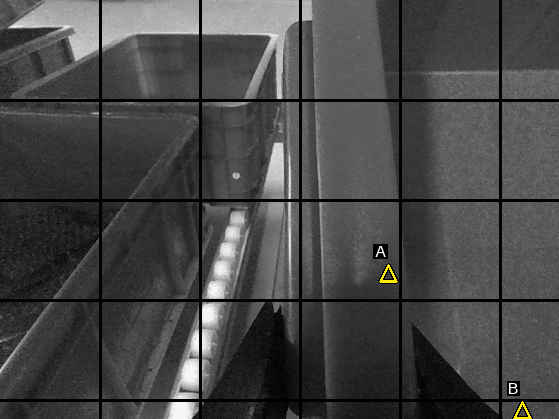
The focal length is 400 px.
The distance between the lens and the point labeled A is 0.070 metres.
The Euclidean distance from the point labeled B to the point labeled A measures 0.186 metres.
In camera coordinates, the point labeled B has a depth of 0.193 metres.
